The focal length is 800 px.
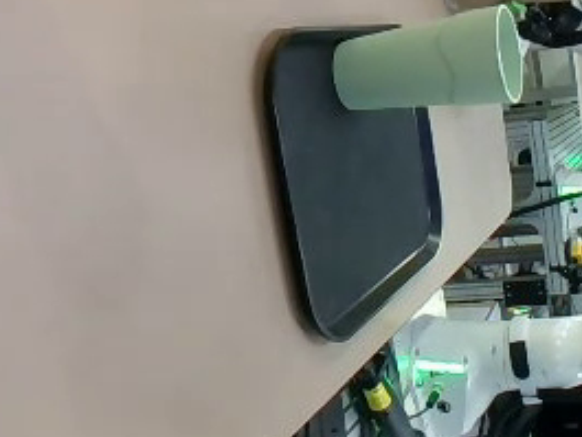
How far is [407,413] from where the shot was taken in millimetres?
1110

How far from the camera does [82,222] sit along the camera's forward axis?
43.4 cm

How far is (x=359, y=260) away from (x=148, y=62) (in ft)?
1.050

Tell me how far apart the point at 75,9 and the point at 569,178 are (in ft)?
7.968

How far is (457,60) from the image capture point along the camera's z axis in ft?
2.092

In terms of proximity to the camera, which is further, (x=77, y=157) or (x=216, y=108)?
(x=216, y=108)

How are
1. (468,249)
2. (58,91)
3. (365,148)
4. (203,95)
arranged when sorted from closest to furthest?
(58,91)
(203,95)
(365,148)
(468,249)

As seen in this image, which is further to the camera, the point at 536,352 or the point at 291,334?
the point at 536,352

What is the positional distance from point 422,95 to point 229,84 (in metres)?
0.190

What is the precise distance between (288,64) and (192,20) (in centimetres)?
12.9

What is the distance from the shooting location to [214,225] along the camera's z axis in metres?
0.543

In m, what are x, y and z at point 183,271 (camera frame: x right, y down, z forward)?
(-0.070, 0.034, 0.511)

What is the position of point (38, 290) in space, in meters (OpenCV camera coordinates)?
(-0.132, 0.037, 0.400)

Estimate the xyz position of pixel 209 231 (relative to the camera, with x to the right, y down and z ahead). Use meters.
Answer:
(-0.055, 0.009, 0.536)

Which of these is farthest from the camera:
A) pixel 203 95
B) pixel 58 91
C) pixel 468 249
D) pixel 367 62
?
pixel 468 249

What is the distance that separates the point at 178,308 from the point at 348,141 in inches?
11.27

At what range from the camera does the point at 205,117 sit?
0.542m

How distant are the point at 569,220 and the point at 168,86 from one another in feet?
7.423

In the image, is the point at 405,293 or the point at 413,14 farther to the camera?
the point at 413,14

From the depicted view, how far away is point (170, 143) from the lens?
0.505 m

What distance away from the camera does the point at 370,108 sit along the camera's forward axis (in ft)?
2.367

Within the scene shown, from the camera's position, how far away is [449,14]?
3.389 ft

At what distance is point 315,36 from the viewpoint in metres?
0.665
